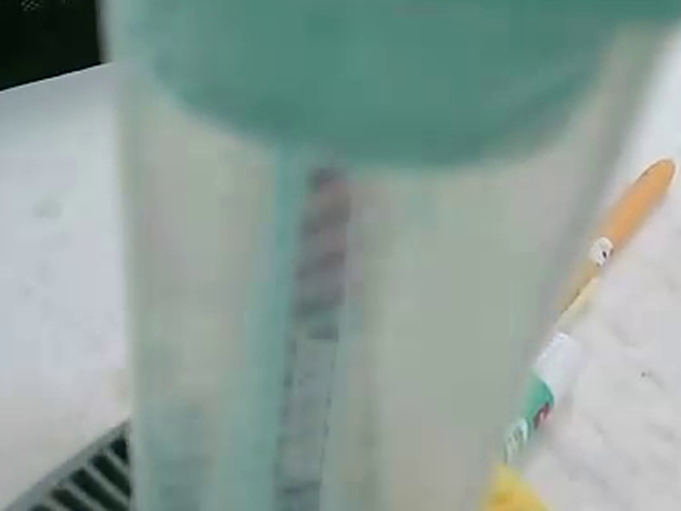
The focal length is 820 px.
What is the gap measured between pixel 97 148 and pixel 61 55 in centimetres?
19.4

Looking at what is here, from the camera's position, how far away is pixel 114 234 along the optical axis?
0.33 meters

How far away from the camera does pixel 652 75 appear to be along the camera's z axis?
0.41 meters

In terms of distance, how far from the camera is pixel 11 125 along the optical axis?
0.39 metres

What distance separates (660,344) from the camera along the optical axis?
0.29 metres

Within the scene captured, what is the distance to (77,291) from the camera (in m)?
0.31

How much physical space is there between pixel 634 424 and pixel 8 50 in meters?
0.45

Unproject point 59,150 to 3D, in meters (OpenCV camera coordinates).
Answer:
(-0.133, -0.050, 0.378)

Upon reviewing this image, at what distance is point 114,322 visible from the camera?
296 mm

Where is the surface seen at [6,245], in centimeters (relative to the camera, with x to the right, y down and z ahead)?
(-13.8, -0.4, 32.8)

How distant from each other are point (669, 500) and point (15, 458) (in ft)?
0.64

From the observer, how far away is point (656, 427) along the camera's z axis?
0.26 meters

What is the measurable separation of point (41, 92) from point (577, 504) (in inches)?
12.71

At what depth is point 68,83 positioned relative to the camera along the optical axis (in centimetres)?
42.3

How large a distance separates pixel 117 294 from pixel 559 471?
0.17 metres

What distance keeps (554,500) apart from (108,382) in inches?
5.72

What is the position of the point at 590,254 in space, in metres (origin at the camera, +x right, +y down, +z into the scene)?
(0.091, 0.000, 0.316)

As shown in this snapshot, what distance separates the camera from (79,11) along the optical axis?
521 millimetres
